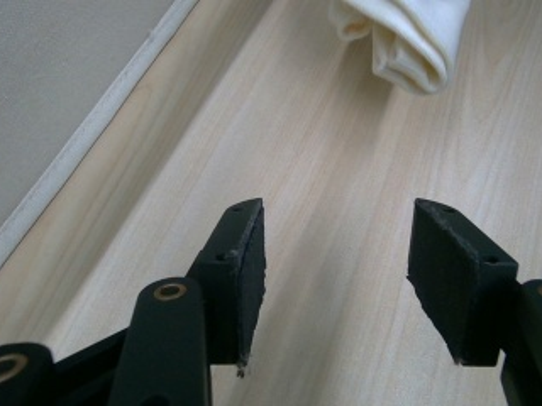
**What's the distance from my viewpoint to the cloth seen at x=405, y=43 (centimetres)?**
14

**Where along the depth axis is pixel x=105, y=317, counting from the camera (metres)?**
0.16

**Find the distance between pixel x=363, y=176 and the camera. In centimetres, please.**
18

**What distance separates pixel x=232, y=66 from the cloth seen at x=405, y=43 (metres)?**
0.10

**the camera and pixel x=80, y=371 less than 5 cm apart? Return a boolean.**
false

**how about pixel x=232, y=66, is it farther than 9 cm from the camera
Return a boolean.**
true

